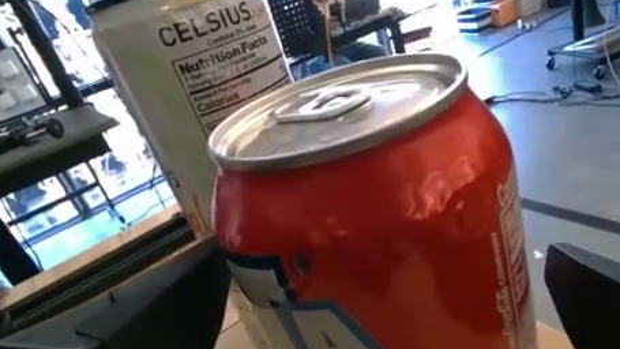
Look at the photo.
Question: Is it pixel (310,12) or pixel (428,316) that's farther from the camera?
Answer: pixel (310,12)

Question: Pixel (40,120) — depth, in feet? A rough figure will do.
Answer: 4 ft

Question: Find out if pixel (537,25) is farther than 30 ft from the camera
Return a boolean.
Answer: false

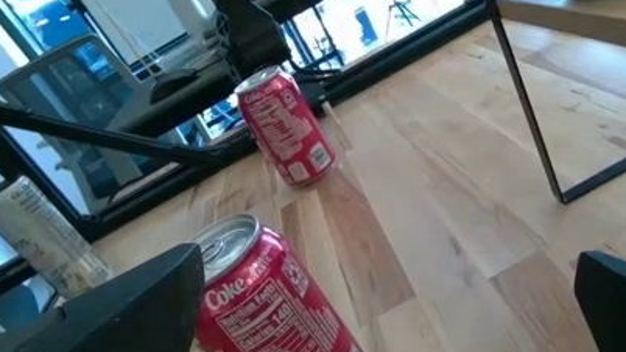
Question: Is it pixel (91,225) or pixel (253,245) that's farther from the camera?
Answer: pixel (91,225)

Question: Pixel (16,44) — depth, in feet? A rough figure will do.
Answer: 11 ft

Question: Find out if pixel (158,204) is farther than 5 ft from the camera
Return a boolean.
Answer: false

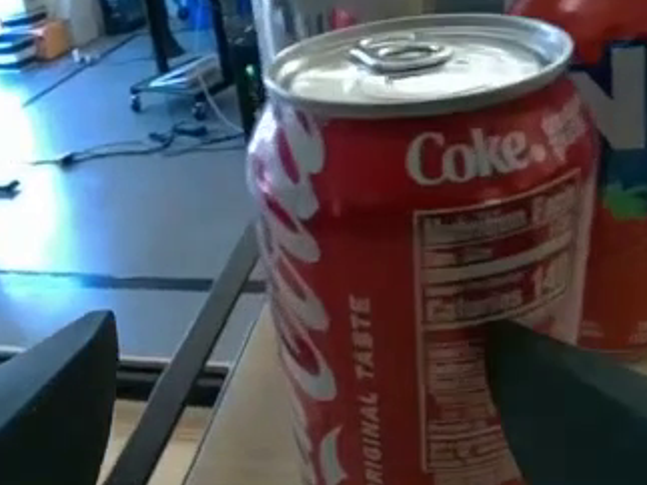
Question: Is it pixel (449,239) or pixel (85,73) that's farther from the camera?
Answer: pixel (85,73)

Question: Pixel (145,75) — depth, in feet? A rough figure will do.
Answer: 14 ft

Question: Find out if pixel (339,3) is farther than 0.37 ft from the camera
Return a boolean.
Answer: true

